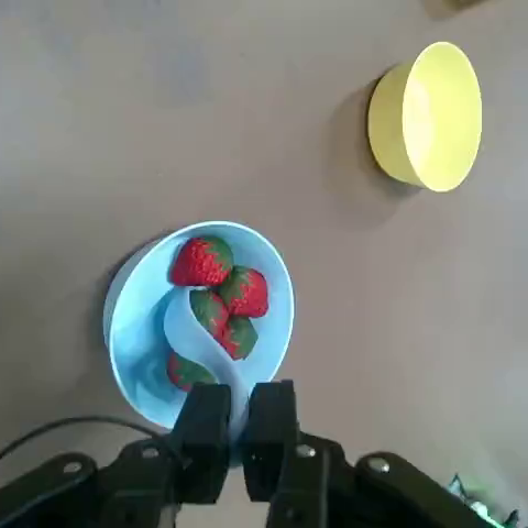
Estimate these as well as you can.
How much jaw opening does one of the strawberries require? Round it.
4 centimetres.
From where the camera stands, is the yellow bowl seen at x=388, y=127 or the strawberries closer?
The strawberries.
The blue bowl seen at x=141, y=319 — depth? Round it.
25 centimetres.
